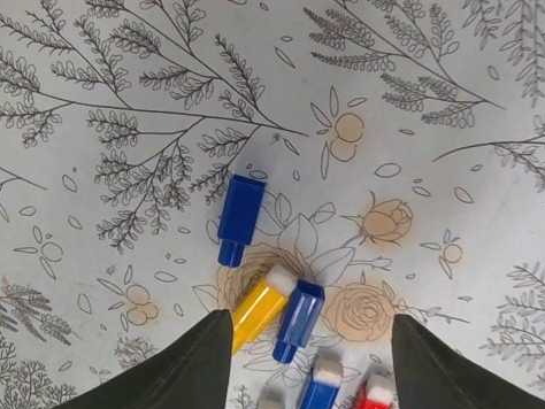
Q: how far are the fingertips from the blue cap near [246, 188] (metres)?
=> It measures 0.059 m.
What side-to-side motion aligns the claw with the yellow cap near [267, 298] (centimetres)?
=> Just about 1.9 cm left.
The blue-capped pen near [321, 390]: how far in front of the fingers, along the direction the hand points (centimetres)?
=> Close to 0.9 cm.
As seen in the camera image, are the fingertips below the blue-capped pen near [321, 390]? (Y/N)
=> N.
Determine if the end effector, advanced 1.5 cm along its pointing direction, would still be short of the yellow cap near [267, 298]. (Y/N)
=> Y
